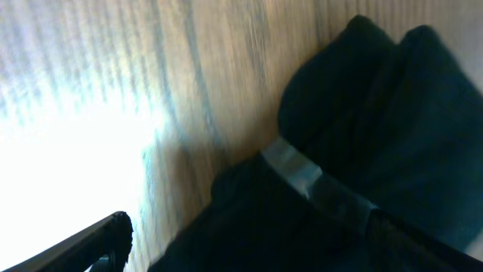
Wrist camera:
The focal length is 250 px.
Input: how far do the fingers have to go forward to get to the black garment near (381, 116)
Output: About 2.3cm along the axis.
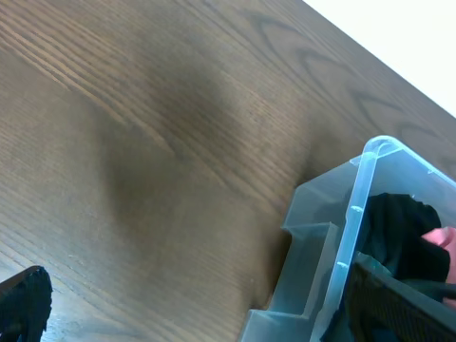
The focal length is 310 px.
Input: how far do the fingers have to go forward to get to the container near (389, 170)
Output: About 21.8cm along the axis.
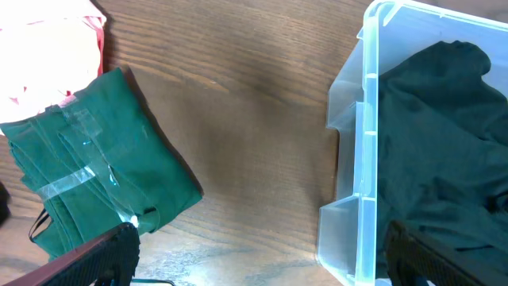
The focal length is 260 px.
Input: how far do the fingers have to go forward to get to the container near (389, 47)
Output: About 21.0cm along the axis.
